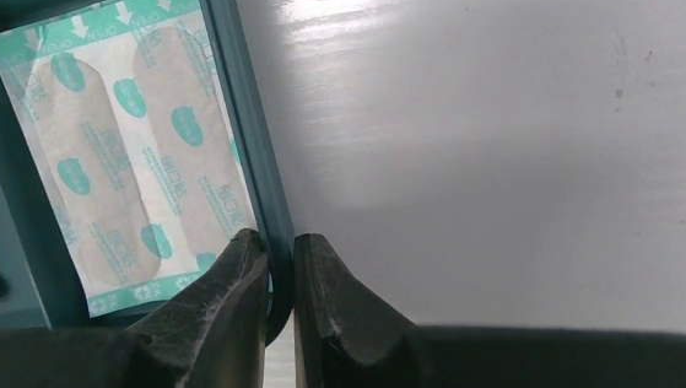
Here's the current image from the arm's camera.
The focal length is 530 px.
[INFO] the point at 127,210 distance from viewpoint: 15 cm
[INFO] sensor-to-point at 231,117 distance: 13 cm
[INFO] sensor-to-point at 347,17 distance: 14 cm
